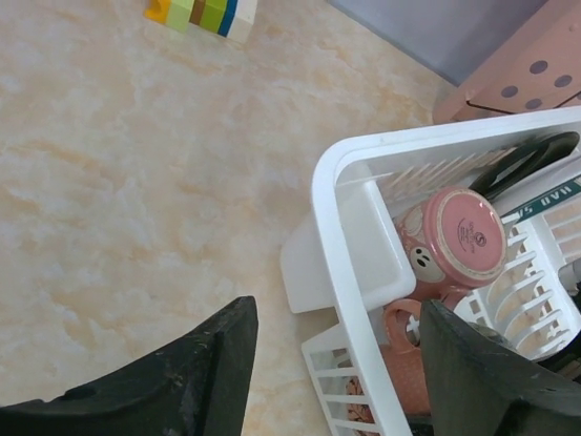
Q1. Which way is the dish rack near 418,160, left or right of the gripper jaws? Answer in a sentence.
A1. That's right.

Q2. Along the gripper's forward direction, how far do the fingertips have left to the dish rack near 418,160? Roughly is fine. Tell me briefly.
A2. About 8 inches along the axis.

